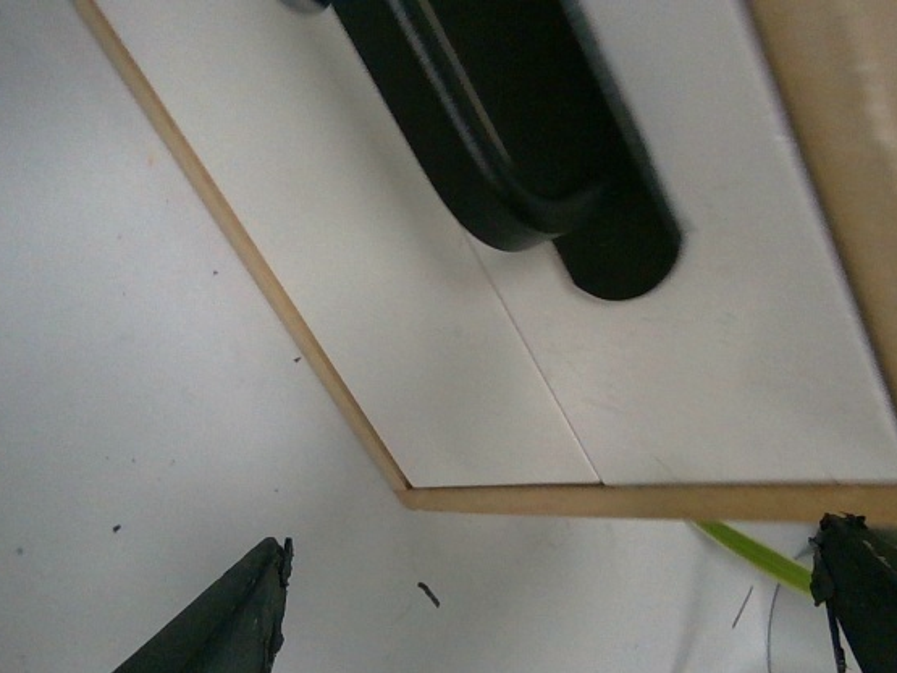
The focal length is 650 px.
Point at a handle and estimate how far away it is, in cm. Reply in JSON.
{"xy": [519, 131], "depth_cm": 11.0}
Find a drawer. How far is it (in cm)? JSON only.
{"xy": [729, 358], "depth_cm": 13.5}
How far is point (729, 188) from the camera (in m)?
0.116
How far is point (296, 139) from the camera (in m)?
0.188
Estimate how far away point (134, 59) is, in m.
0.219
